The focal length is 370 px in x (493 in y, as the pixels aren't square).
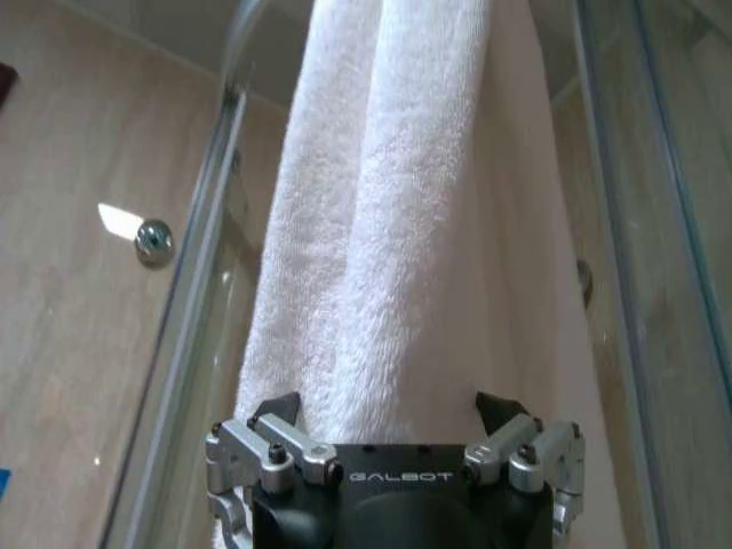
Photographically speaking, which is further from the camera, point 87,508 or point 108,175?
point 108,175

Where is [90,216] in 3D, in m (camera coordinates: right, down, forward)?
(-0.680, -0.118, 0.902)

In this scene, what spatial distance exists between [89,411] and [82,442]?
1.89 inches

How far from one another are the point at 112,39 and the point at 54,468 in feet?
2.801

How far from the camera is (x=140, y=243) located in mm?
914

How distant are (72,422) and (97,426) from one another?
4.7 centimetres

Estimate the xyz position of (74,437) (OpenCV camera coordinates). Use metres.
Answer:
(-0.624, 0.249, 0.782)

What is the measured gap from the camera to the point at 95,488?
76.7 cm

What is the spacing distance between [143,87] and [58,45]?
0.708ft

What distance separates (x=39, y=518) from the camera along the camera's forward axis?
72.9cm

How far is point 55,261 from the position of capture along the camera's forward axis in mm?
853

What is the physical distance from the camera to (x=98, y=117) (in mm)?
974

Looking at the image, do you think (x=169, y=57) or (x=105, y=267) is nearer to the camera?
(x=105, y=267)

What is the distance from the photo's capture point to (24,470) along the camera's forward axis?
2.431 feet

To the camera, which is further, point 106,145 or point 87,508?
point 106,145

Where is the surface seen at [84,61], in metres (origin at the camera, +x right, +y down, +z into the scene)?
(-0.774, -0.448, 1.003)

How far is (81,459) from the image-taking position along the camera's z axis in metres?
0.776

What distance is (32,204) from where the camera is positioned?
0.869m

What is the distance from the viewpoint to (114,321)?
33.78 inches

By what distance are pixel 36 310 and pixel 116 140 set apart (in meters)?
0.367

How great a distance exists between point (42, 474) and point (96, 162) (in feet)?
1.817
